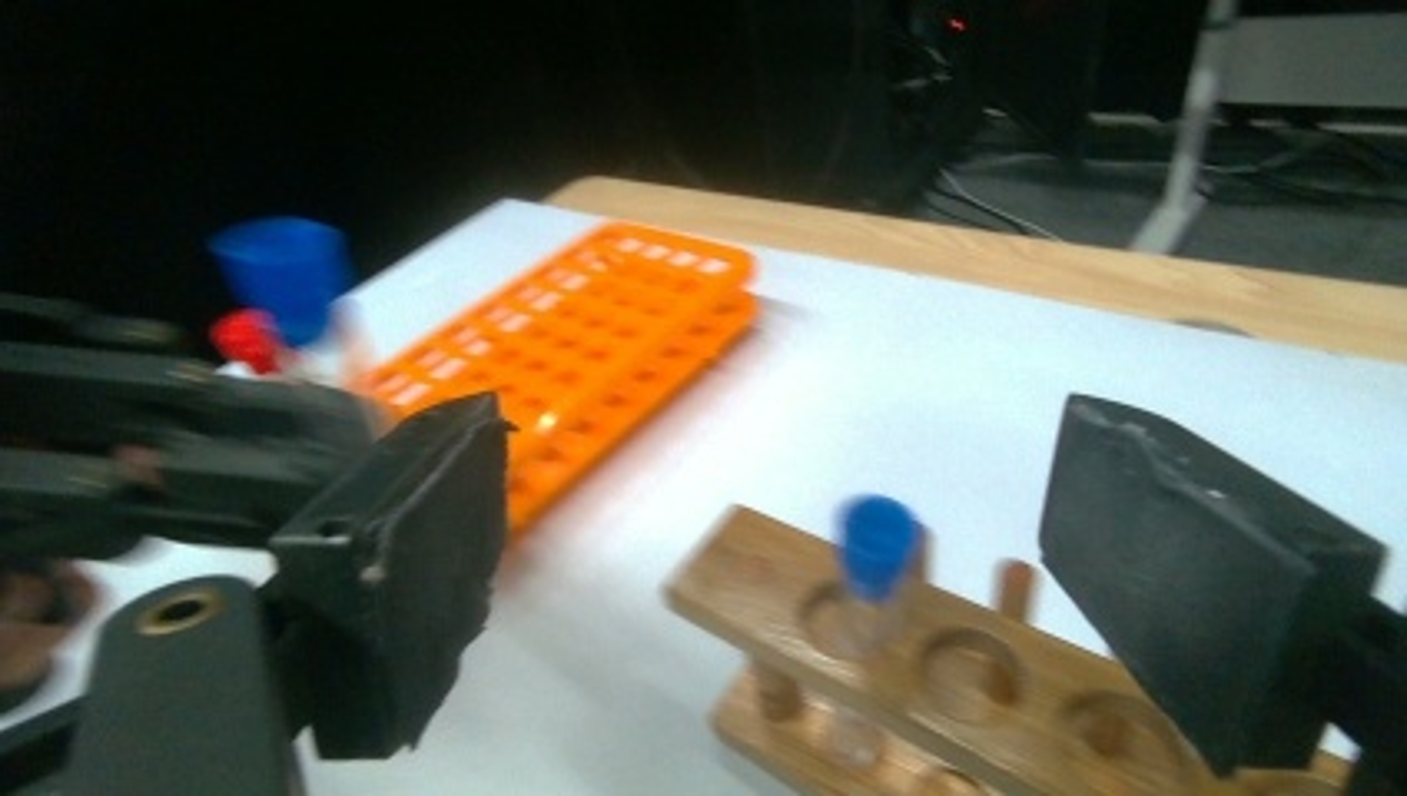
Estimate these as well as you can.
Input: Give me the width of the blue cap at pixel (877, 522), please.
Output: 0.6 inches
